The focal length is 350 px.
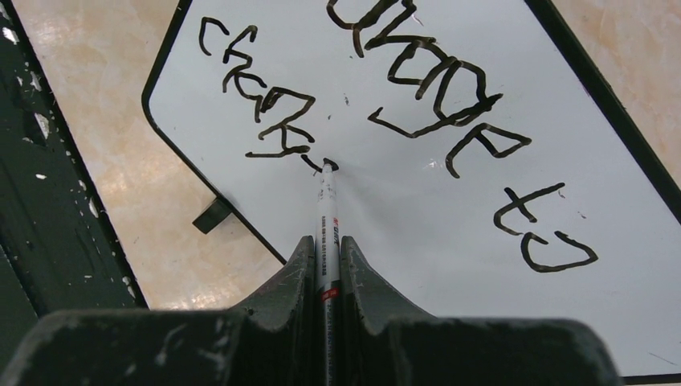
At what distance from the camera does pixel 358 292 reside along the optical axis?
0.083m

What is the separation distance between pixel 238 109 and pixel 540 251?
17.6cm

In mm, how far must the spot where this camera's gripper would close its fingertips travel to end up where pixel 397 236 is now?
63

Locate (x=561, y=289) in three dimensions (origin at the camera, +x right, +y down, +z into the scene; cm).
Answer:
(11.1, 4.7, 17.2)

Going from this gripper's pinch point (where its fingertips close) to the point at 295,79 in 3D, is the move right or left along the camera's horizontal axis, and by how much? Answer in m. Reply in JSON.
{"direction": "left", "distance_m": 0.019}

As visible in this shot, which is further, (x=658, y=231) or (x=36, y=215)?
(x=36, y=215)

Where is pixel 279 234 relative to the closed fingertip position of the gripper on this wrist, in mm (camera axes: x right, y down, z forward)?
(-39, 7, 93)

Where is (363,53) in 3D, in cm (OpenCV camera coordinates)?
(1.0, -6.2, 15.1)

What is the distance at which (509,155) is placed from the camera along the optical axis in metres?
0.148

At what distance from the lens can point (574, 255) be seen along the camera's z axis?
0.522 ft

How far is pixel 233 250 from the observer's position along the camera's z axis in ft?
0.898

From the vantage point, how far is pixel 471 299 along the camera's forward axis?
0.660ft

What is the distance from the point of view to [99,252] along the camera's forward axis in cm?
25.4

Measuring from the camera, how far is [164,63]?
20.5 centimetres

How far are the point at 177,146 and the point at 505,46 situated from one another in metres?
0.209

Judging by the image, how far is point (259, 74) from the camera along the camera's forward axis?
7.13 inches

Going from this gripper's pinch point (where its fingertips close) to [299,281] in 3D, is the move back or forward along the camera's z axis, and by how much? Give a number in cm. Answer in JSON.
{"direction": "back", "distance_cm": 6.0}

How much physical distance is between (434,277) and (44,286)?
27.3 cm

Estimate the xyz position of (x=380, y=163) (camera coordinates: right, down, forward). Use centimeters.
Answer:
(2.0, -1.6, 17.9)

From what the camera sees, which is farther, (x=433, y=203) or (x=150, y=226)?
(x=150, y=226)

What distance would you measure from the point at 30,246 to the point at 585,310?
35.2cm

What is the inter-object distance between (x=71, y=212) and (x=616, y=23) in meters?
0.496

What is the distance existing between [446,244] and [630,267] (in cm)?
8.0

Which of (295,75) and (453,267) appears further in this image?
(453,267)

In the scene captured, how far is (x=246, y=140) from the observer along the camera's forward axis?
0.691 ft

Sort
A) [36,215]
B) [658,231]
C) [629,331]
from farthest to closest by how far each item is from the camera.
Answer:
[36,215] > [629,331] > [658,231]

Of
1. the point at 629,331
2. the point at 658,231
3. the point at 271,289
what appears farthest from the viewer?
the point at 629,331
